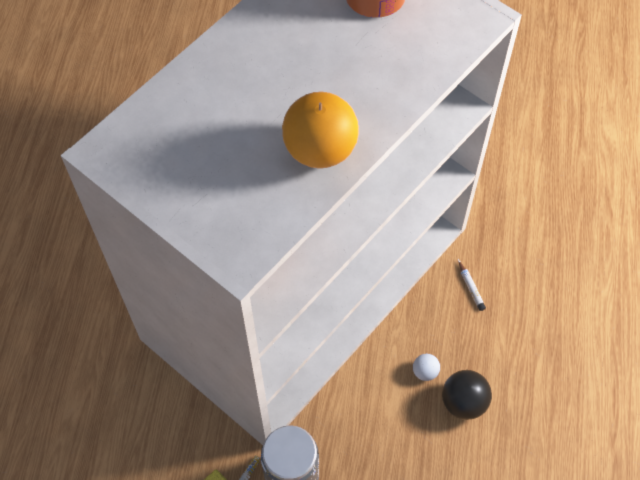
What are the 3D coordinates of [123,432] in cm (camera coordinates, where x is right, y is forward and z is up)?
(-28.5, 143.8, -27.9)

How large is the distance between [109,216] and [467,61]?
433 millimetres

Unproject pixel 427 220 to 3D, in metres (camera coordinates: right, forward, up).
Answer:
(0.151, 1.395, 0.027)

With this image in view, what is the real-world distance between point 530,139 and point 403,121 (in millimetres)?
660

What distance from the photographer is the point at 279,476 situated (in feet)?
4.178

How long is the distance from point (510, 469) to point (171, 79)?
0.736 metres

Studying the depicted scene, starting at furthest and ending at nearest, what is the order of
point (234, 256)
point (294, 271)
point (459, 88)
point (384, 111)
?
point (459, 88)
point (294, 271)
point (384, 111)
point (234, 256)

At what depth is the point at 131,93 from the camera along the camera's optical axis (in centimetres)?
172.1

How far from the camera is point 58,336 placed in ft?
4.949

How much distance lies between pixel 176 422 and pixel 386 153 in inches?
23.57

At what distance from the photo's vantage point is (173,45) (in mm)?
1770

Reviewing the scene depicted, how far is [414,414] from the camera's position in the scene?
144.9cm

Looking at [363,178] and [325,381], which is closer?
[363,178]

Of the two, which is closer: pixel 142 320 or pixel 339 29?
pixel 339 29

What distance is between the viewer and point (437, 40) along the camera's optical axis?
3.680ft

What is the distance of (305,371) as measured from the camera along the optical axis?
4.815 ft

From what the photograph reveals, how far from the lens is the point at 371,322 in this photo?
1.504 m

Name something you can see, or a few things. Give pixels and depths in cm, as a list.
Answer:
- marker [472, 287]: 153.2 cm
